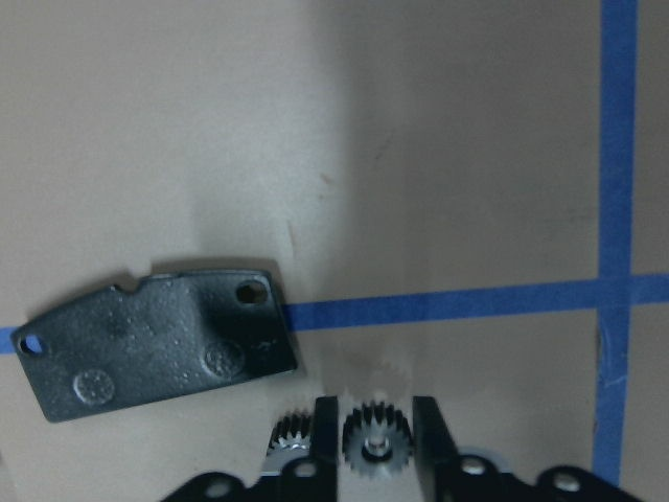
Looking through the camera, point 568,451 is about 0.174 meters away.
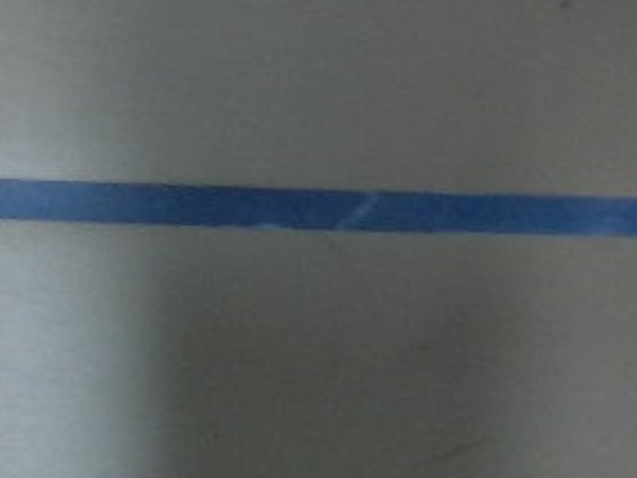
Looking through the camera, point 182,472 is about 0.247 meters away.
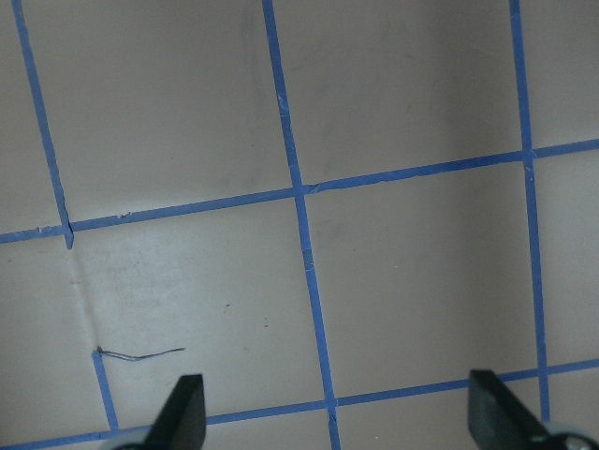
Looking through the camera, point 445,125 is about 0.443 meters away.
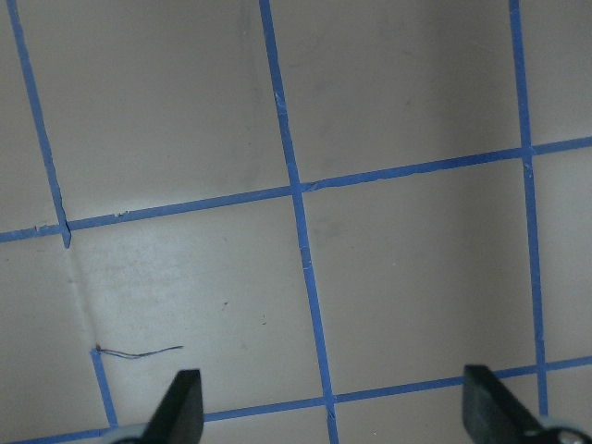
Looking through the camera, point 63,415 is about 0.487 meters away.
